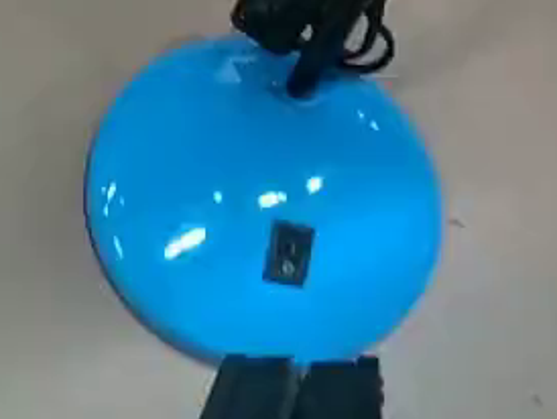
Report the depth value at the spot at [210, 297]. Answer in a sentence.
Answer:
From the lens, the spot at [210, 297] is about 27.7 cm away.
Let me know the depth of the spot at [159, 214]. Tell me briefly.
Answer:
The depth of the spot at [159, 214] is 28.7 cm.
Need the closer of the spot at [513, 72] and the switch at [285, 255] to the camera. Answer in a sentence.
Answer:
Checking the spot at [513, 72] against the switch at [285, 255], the one with less depth is the switch at [285, 255].
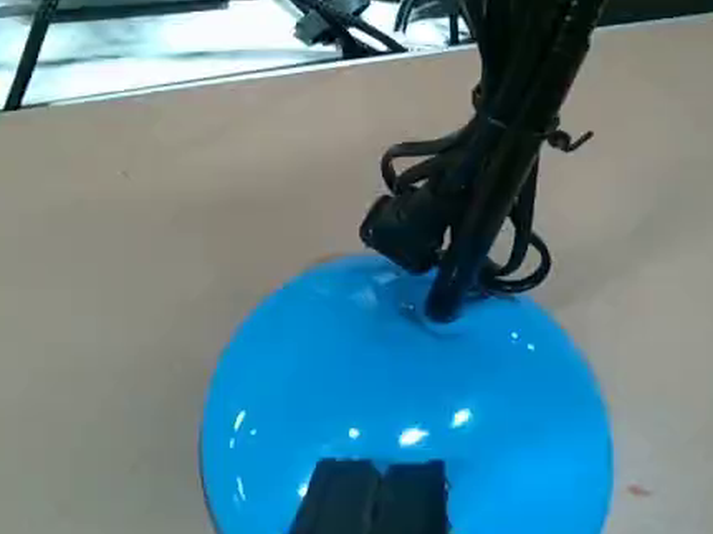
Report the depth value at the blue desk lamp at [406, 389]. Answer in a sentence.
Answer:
From the lens, the blue desk lamp at [406, 389] is about 21.7 cm away.
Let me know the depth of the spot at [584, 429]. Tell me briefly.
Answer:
The depth of the spot at [584, 429] is 21.4 cm.
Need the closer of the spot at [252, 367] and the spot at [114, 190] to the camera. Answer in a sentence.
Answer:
Checking the spot at [252, 367] against the spot at [114, 190], the one with less depth is the spot at [252, 367].
